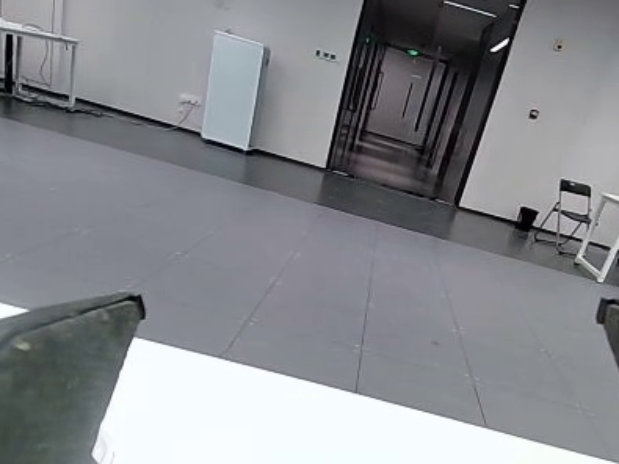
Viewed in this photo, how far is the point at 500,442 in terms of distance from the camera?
395 millimetres

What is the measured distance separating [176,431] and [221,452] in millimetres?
37

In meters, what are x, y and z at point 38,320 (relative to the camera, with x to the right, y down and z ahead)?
(-0.043, 0.015, 0.082)

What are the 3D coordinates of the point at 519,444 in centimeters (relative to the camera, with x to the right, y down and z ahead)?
(19.1, 19.4, 39.8)

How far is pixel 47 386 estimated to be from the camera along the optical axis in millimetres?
80

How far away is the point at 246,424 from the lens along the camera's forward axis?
36.1cm

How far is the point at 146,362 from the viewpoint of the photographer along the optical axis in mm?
408

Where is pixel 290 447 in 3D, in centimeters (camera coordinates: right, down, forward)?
(-1.4, 16.1, 34.7)

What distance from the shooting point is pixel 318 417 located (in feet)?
1.246

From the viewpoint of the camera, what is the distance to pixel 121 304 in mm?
102

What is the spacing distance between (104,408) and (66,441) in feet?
0.038

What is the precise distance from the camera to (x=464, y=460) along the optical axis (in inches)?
14.29

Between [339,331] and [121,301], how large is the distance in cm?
173.5

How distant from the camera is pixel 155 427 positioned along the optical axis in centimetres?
34.7

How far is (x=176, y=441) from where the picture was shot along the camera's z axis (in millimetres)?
339
